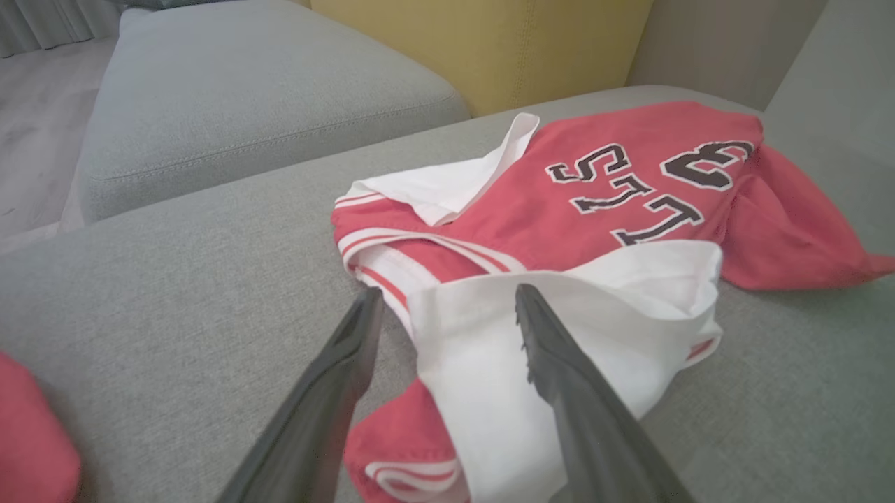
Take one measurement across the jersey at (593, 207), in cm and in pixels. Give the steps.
Physical span: about 30.0 cm
Edge pixels: (335, 230), (818, 188)
Span in the image = sqrt((818 - 335)^2 + (230 - 188)^2) = 485 px
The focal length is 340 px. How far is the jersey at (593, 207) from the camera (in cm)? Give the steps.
Depth = focal length * physical span / span in the image = 340 * 30.0 / 485 = 21.0 cm
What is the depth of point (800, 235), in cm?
18.1
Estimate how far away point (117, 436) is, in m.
0.134
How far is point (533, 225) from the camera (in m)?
0.170
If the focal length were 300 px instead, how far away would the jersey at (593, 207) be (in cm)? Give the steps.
Depth = focal length * physical span / span in the image = 300 * 30.0 / 485 = 18.6 cm
